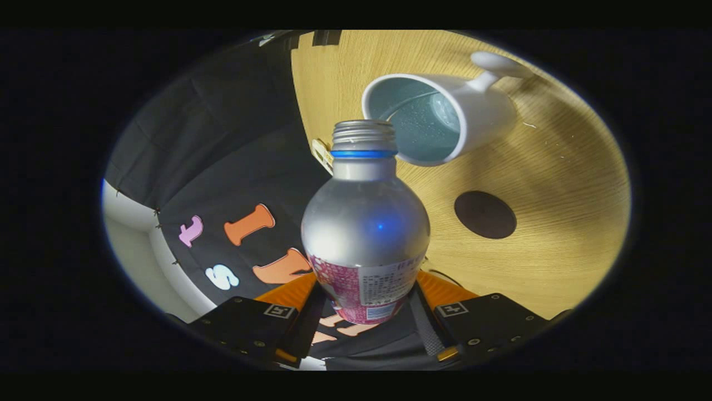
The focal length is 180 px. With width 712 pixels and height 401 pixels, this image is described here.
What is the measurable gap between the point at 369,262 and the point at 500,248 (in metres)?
0.190

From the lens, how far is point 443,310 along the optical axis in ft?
0.224

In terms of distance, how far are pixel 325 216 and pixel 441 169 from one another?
15.6 cm

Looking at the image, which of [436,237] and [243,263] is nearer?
[436,237]

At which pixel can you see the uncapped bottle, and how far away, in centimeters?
(365, 223), 7.4 centimeters

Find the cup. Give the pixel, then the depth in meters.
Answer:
(445, 117), 0.107 meters

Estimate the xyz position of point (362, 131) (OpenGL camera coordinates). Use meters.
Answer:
(0.001, 0.038, -0.072)

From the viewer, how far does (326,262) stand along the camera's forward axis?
8.1 centimetres

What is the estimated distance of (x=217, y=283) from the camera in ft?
1.726

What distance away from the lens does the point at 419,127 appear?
108mm

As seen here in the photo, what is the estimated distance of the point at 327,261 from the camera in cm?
8.1

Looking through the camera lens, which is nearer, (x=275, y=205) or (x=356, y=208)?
(x=356, y=208)

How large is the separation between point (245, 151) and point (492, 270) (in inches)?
32.17

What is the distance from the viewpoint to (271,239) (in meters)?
0.593

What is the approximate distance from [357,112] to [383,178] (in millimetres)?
217

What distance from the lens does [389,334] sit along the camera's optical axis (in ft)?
2.131

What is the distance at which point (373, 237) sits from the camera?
0.073 m

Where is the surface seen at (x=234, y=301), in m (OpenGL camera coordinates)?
(-0.070, -0.060, -0.071)

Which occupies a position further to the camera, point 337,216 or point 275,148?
point 275,148
